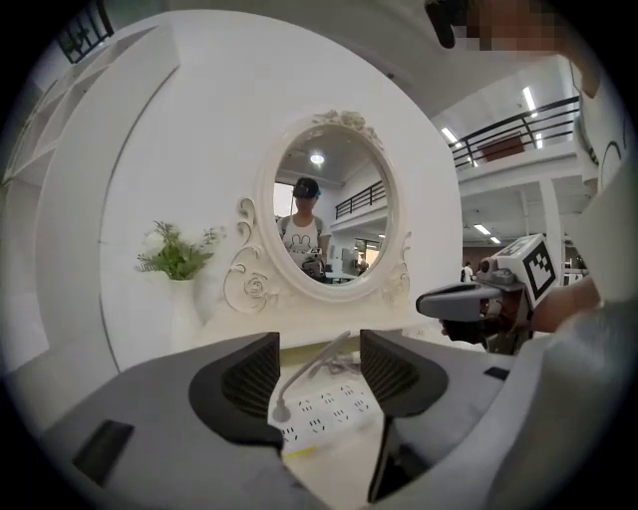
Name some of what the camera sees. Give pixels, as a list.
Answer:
- power strip [328,410]

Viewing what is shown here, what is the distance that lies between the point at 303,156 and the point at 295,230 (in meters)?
0.255

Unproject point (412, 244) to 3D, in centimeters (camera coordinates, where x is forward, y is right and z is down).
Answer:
(57.0, 38.6, -4.6)

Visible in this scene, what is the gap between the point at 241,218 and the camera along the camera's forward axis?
365 mm

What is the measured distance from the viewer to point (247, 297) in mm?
364

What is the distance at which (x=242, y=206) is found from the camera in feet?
1.179

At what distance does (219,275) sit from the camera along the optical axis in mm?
350

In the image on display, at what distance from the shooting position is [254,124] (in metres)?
0.372

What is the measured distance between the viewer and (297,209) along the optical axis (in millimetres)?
444

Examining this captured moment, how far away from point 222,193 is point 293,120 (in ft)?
1.134

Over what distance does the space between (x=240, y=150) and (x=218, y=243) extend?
0.931 feet

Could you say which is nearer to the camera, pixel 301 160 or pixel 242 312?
pixel 242 312

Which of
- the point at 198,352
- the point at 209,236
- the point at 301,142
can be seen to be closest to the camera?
the point at 198,352

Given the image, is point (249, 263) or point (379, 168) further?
point (379, 168)

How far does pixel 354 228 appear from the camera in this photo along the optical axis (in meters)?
0.529

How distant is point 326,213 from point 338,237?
0.090 m

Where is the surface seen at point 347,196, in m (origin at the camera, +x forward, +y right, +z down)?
(0.518, 0.100, -0.213)

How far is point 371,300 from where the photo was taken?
508 mm
